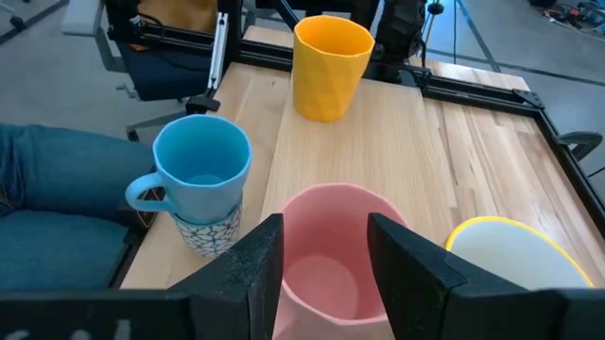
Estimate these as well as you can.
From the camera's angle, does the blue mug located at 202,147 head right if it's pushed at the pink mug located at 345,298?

Yes.

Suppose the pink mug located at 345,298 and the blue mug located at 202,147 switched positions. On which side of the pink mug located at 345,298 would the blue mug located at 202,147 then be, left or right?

Right.

